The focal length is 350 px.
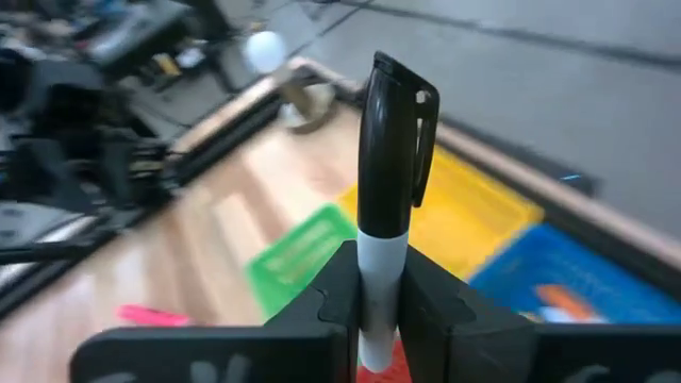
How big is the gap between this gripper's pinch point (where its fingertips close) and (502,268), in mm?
199

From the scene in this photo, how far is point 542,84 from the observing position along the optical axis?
1631 mm

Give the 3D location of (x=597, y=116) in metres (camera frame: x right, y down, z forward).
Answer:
(1.044, -0.314, 1.397)

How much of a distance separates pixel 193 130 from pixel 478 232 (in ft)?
1.973

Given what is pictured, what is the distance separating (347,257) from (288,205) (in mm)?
387

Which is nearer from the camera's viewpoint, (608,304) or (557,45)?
(608,304)

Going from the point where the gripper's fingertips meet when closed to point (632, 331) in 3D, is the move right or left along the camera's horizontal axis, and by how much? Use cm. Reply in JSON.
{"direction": "right", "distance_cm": 2.0}

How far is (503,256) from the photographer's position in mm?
262

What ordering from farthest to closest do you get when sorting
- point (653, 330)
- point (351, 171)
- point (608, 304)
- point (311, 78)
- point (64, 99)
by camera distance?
point (311, 78)
point (351, 171)
point (64, 99)
point (608, 304)
point (653, 330)

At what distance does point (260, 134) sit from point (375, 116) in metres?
0.576

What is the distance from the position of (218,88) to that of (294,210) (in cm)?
262.1

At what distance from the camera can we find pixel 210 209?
53.5cm

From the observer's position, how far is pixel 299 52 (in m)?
2.886

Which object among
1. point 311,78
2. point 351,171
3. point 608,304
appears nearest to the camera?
point 608,304

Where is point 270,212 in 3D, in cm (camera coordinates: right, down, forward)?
(-9.7, 2.6, 47.8)

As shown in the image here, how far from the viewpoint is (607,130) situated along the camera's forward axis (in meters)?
1.338

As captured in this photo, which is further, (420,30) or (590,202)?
(420,30)

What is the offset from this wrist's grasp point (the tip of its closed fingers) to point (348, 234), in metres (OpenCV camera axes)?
(-0.003, 0.025, 0.256)

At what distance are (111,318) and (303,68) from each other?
1.712 feet

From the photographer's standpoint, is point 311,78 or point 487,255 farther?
point 311,78

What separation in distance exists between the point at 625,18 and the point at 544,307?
213.1cm

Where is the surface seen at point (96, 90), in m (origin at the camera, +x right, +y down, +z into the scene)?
(-0.223, -0.093, 0.311)

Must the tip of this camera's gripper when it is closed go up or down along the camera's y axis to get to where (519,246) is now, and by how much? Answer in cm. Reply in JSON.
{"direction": "down", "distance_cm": 2.2}

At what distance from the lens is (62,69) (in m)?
0.298

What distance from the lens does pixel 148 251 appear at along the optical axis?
52.5 centimetres

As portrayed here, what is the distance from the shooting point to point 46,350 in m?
0.472

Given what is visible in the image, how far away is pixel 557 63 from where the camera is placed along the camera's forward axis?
5.525ft
